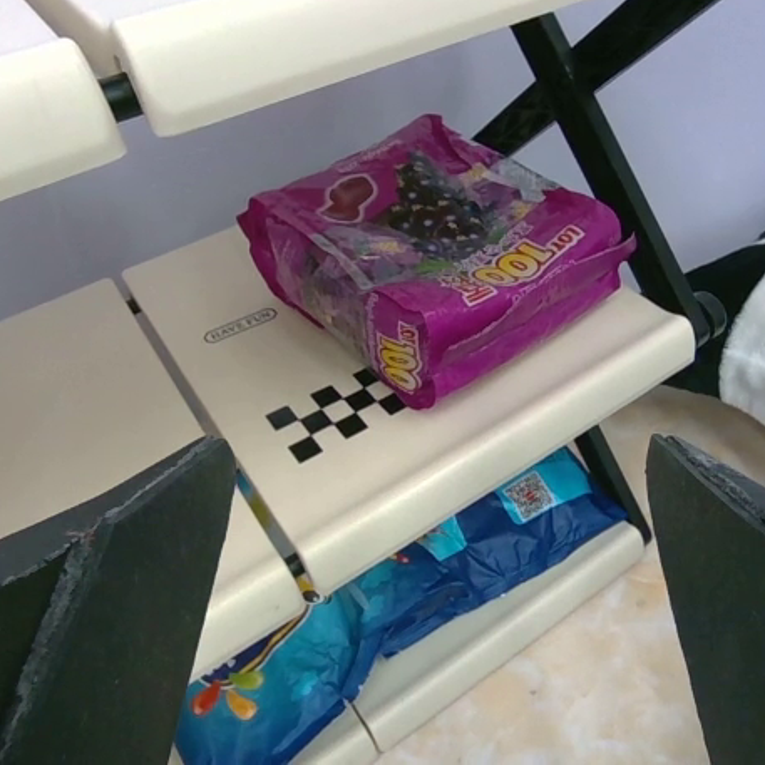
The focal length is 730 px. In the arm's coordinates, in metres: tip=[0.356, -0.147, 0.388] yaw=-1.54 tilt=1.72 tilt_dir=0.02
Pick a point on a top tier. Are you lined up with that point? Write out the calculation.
Top tier: pixel (231, 35)
Where the gripper would land if lowered vertically: (463, 737)
Error right in the image: about -0.042 m
Error up in the image: about 0.066 m
Image right, in the arm's axes = (cos(yaw), sin(yaw)) = (cos(-1.54), sin(-1.54)) = (0.031, -1.000)
Image up, in the arm's axes = (-sin(yaw), cos(yaw)) = (1.000, 0.031)
Move = error right * image right + error up * image up = -0.042 * (0.031, -1.000) + 0.066 * (1.000, 0.031) = (0.065, 0.044) m
Target = tip + move = (0.356, -0.147) + (0.065, 0.044) = (0.421, -0.103) m
Distance to move = sqrt(0.065^2 + 0.044^2) = 0.078 m
Lined up (within 0.02 m)? 0.078 >= 0.02, so no
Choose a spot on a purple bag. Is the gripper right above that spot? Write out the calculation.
Purple bag: pixel (434, 253)
Where the gripper would land if lowered vertically: (463, 737)
Error right in the image: about -0.007 m
Error up in the image: about 0.195 m
Image right, in the arm's axes = (cos(yaw), sin(yaw)) = (cos(-1.54), sin(-1.54)) = (0.031, -1.000)
Image up, in the arm's axes = (-sin(yaw), cos(yaw)) = (1.000, 0.031)
Move = error right * image right + error up * image up = -0.007 * (0.031, -1.000) + 0.195 * (1.000, 0.031) = (0.195, 0.013) m
Target = tip + move = (0.356, -0.147) + (0.195, 0.013) = (0.551, -0.134) m
Distance to move = sqrt(0.195^2 + 0.013^2) = 0.195 m
Lined up (within 0.02 m)? 0.195 >= 0.02, so no
